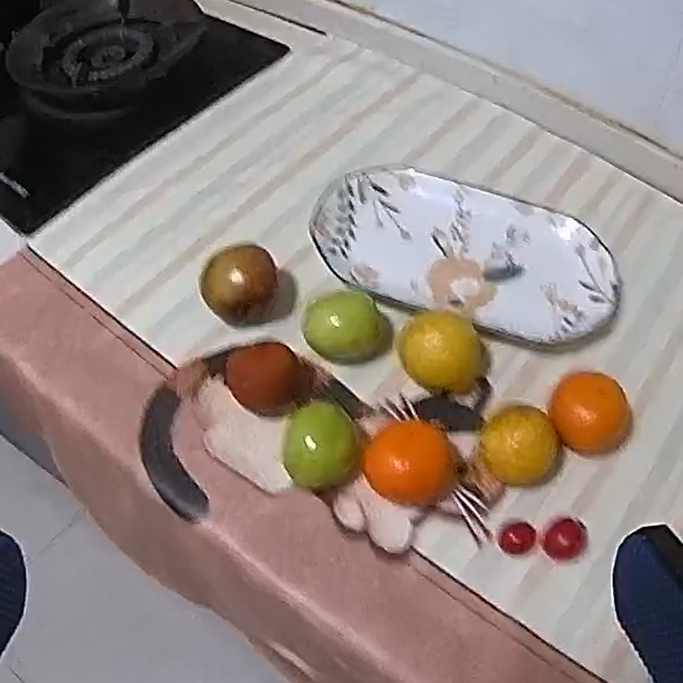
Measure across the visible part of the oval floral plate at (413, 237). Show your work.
Actual size: about 28.7 cm
Edge pixels: (314, 208), (619, 301)
Size in pixels = sqrt((619 - 314)^2 + (301 - 208)^2) = 319 px
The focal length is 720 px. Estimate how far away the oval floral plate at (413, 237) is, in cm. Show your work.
Depth = focal length * actual size / size in pixels = 720 * 28.7 / 319 = 64.8 cm
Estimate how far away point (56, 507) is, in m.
1.321
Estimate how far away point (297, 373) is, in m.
0.538
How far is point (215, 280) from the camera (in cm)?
57.2
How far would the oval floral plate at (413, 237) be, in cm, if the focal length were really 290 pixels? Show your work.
Depth = focal length * actual size / size in pixels = 290 * 28.7 / 319 = 26.1 cm
